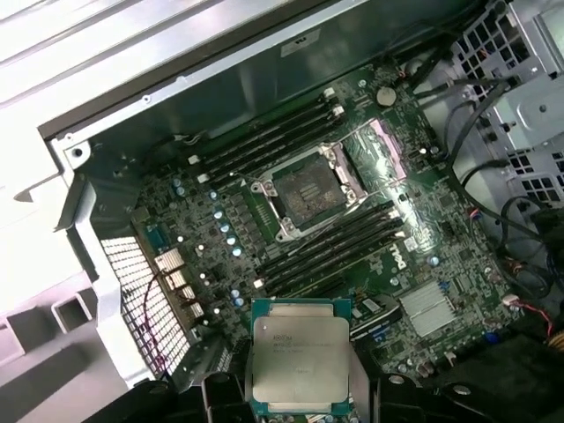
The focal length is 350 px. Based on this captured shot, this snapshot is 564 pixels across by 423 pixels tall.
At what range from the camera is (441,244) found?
0.357m

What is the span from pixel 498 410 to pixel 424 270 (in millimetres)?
271

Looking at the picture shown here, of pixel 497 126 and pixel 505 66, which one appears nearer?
pixel 497 126

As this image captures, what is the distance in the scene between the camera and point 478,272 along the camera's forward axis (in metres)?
0.358

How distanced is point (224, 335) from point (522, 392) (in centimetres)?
25.7

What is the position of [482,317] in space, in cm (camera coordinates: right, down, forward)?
(20.8, 10.5, 35.7)

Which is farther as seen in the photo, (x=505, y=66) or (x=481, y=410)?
(x=505, y=66)

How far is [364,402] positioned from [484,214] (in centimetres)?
32.4

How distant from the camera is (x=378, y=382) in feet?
0.355

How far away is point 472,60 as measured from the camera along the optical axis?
13.74 inches

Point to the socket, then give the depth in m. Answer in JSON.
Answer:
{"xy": [307, 189], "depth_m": 0.353}

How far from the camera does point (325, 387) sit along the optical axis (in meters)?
0.153

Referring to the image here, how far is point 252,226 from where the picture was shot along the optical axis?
0.347 m

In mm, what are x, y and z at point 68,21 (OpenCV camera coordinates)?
(-226, -207, 367)

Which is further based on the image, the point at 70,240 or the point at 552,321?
the point at 552,321

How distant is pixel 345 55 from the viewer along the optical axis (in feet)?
1.025

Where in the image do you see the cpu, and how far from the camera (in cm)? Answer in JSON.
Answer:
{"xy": [299, 365], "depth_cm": 15.3}

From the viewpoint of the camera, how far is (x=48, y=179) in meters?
0.201

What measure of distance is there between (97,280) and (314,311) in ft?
0.458
